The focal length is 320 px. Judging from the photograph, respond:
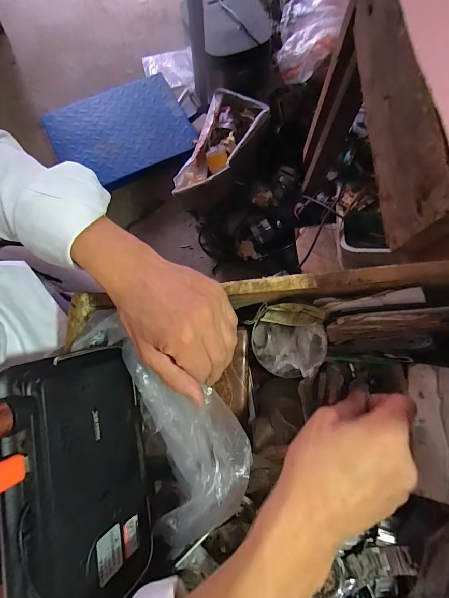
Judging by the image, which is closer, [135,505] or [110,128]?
[135,505]

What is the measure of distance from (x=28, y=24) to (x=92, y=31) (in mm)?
228

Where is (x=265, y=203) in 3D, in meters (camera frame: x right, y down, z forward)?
(0.133, -0.313, 0.973)

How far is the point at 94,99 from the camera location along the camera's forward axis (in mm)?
1009

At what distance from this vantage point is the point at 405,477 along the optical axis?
0.752 feet

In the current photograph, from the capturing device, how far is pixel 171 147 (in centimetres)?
99.4

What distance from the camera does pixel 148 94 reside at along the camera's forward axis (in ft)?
3.304

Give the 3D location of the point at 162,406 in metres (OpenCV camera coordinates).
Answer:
(-0.056, 0.096, 0.305)

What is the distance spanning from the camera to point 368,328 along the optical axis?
30.5cm

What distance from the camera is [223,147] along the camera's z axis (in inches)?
35.83

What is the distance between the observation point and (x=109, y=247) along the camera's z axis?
11.34 inches

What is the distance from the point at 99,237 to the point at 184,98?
1.067 metres

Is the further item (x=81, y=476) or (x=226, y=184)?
(x=226, y=184)

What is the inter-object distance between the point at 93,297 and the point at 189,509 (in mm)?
217

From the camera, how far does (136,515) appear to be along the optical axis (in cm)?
33.1

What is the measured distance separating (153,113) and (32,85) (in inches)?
22.48

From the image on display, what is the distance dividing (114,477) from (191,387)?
4.44 inches

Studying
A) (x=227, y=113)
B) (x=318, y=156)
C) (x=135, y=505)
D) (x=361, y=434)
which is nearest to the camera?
(x=361, y=434)

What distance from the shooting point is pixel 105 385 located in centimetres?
31.2

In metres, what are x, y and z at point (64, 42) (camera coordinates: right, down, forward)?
(-0.585, -0.948, 1.093)

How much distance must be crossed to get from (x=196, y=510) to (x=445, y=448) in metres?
0.216

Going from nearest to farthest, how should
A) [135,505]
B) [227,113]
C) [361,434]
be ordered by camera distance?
[361,434] < [135,505] < [227,113]

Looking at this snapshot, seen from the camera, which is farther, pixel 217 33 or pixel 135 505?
pixel 217 33
